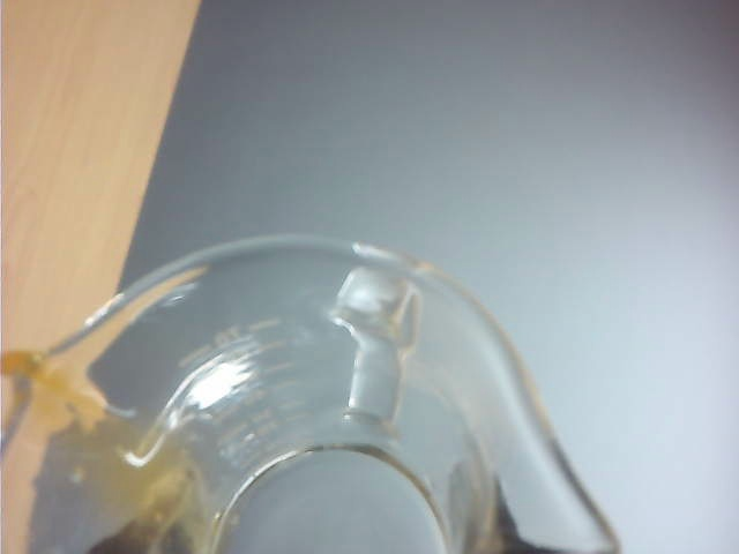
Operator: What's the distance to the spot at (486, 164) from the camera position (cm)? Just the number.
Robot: 71.8
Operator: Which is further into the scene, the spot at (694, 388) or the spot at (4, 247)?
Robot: spot at (694, 388)
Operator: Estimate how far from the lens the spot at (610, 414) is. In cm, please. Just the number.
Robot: 67.5
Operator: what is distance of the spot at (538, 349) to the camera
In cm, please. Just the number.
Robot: 68.0
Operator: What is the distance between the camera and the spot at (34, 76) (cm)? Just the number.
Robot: 42.7
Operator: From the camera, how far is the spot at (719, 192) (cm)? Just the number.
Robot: 72.4
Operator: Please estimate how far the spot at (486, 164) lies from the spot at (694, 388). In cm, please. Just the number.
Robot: 39.9
